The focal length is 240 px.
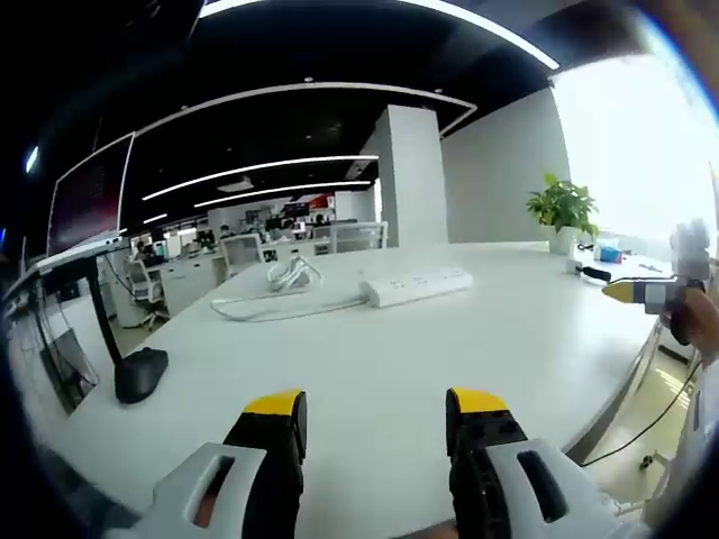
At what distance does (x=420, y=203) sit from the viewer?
3.154m

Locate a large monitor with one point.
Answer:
[88, 193]

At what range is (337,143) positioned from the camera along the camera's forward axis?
394.6 centimetres

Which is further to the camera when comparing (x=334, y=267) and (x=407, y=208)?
(x=407, y=208)

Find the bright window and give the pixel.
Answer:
(640, 146)

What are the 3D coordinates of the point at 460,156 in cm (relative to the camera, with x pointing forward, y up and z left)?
(318.5, 199.2, -142.7)

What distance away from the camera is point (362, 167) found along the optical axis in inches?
192.23

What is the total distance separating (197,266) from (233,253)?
43.6cm

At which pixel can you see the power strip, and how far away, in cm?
(418, 285), 37.6 cm

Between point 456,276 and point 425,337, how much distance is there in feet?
0.603

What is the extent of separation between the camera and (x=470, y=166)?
9.965 feet

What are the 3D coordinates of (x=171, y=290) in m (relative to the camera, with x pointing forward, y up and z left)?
(1.982, -0.082, 2.220)

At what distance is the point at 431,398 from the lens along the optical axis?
16.3 centimetres

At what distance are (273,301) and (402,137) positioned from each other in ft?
10.595

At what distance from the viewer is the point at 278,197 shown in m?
4.795

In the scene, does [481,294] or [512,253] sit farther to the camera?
[512,253]

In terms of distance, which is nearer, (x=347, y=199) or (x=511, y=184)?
(x=511, y=184)

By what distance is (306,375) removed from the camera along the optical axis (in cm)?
20.1

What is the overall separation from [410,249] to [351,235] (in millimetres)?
803

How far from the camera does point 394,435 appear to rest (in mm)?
132
